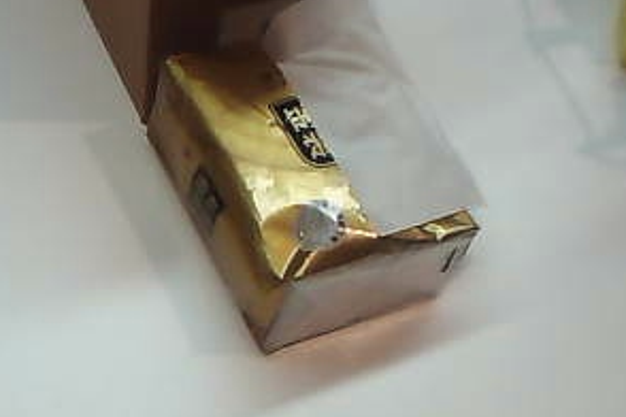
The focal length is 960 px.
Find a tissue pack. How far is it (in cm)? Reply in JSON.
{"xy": [307, 264], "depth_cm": 39.8}
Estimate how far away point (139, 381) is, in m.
0.423
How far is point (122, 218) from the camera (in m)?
0.466
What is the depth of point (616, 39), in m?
0.586
